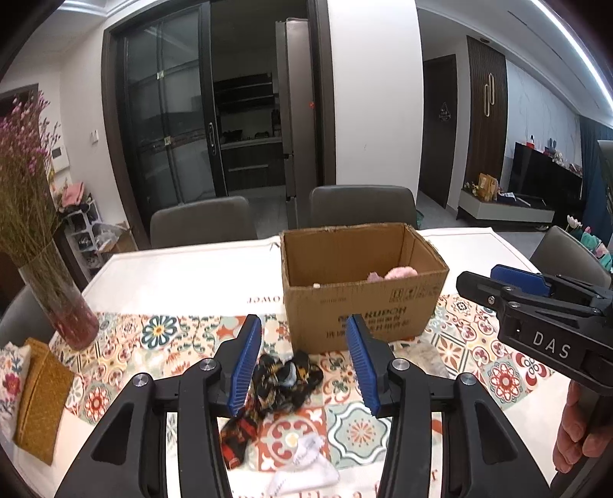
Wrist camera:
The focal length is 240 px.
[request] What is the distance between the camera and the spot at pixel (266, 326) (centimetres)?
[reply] Around 42.2 centimetres
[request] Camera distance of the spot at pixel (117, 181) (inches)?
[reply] Around 49.2 inches
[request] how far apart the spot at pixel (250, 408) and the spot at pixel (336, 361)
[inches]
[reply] Around 6.1 inches
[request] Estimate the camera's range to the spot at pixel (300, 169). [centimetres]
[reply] Around 158.3 centimetres
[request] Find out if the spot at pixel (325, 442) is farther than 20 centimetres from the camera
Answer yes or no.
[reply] Yes
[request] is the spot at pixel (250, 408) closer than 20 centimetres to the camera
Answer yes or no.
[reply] No
